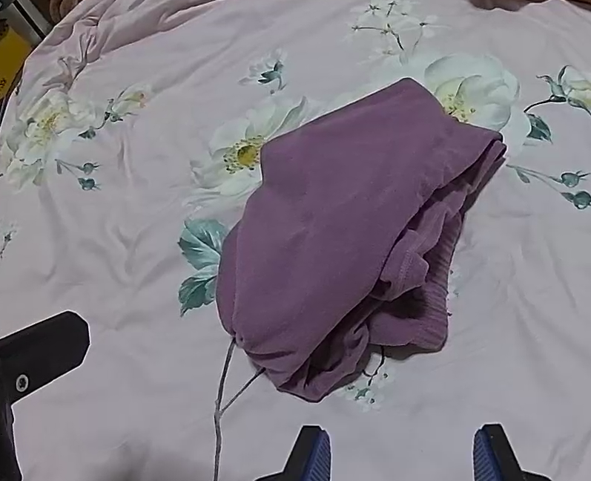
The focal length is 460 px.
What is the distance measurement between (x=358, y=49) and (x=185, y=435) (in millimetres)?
471

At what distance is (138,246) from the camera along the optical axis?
50.3 cm

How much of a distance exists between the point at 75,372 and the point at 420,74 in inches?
20.11

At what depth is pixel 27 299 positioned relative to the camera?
0.527 meters

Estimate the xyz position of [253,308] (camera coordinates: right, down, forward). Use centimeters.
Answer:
(-3.2, 5.0, 34.2)

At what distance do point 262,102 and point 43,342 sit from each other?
0.463m

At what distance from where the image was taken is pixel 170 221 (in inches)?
19.60

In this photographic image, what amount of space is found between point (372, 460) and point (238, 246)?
0.663 feet

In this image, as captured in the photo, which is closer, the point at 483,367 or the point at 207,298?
the point at 483,367

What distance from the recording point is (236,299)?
13.85 inches

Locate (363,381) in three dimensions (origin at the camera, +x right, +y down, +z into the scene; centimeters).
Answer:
(5.4, 11.4, 35.7)

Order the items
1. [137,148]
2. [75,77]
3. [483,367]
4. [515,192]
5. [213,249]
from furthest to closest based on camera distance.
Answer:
1. [75,77]
2. [137,148]
3. [213,249]
4. [515,192]
5. [483,367]

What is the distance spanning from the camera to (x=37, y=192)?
60.8 centimetres

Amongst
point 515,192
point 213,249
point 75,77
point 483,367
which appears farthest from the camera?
point 75,77

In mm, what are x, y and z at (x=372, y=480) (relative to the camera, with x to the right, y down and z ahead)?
(52, 179, 305)

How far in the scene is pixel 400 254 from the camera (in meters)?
0.311

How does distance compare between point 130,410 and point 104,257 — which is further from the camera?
point 104,257

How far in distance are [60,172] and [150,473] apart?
0.434m

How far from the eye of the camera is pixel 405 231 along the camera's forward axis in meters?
0.322

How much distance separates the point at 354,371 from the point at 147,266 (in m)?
0.258

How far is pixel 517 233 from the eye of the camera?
1.243 feet

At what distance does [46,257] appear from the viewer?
547 millimetres

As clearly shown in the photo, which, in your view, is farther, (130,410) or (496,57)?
(496,57)
